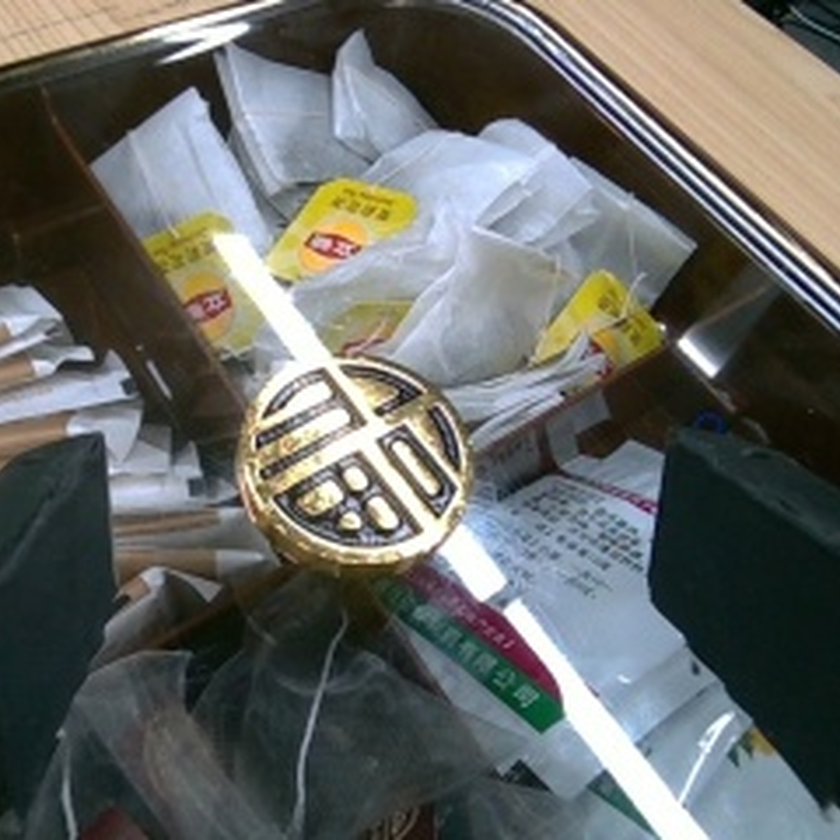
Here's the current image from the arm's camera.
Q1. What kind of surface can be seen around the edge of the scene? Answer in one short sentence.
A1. It is a light wood-grain surface.

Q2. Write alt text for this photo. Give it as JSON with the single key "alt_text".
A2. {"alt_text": "Tea bags with yellow tags and other packets in a divided box, seen through a clear lid with a round gold knob, between two dark gripper fingers."}

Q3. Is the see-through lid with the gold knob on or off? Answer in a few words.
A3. On, covering the box

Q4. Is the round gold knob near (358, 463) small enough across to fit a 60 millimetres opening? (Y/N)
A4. Y

